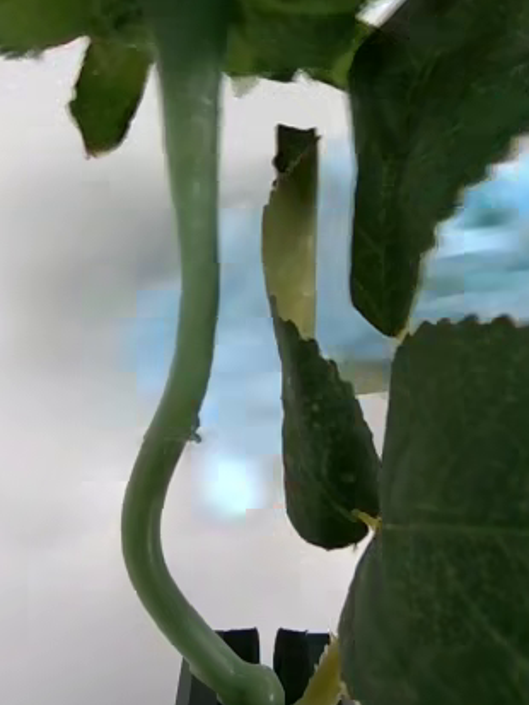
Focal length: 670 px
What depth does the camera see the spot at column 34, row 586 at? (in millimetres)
approximately 223 millimetres
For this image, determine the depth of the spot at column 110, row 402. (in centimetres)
approximately 23.0 centimetres
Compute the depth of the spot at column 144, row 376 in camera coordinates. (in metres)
approximately 0.235 metres
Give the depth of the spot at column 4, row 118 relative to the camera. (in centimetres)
approximately 20.9 centimetres
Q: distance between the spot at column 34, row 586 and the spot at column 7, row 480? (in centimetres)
approximately 3.7 centimetres
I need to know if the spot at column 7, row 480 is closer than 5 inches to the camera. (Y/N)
N
